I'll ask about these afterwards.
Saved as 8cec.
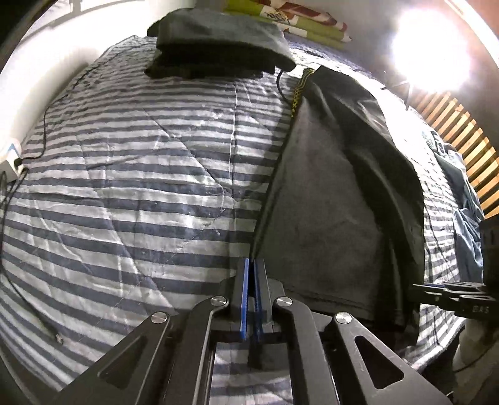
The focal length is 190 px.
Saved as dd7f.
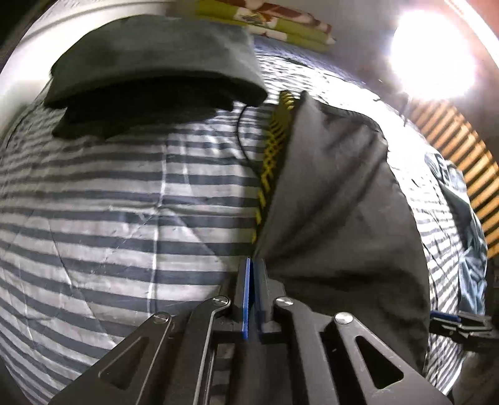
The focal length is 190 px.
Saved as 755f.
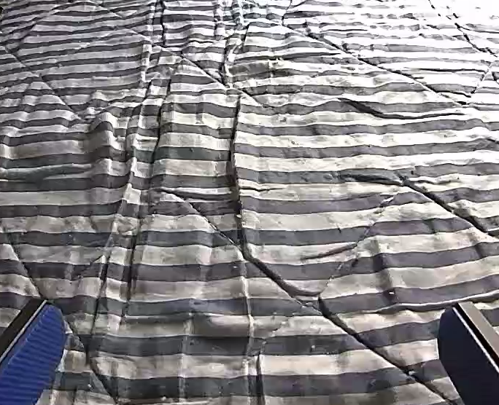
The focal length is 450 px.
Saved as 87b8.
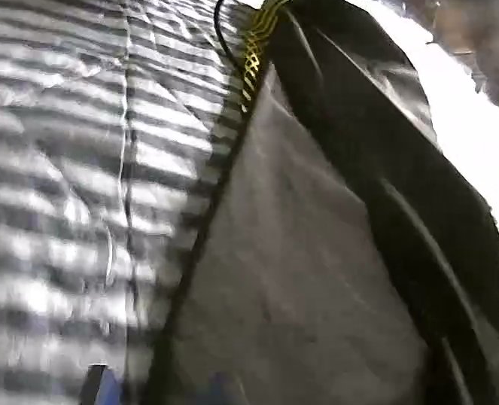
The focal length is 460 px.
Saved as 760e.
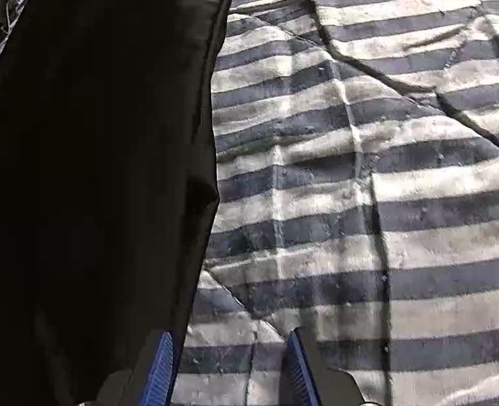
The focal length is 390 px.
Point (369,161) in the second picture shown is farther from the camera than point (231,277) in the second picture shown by 80 mm.
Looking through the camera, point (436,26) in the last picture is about 145 mm away.
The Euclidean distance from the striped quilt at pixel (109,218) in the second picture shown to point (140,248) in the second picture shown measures 41 mm.
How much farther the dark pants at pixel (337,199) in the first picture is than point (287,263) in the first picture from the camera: 31 mm.
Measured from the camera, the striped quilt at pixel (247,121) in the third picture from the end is 324 mm away.
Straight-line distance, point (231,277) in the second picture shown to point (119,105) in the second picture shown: 183 mm.
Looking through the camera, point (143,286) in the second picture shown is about 112 mm away.
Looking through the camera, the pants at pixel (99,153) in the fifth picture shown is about 168 mm away.
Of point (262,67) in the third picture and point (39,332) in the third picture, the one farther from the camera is point (262,67) in the third picture.
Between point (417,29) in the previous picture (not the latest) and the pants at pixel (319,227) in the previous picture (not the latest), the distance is 894 mm.
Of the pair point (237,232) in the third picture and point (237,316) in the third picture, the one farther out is point (237,232) in the third picture.
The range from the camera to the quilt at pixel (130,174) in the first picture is 168 mm.
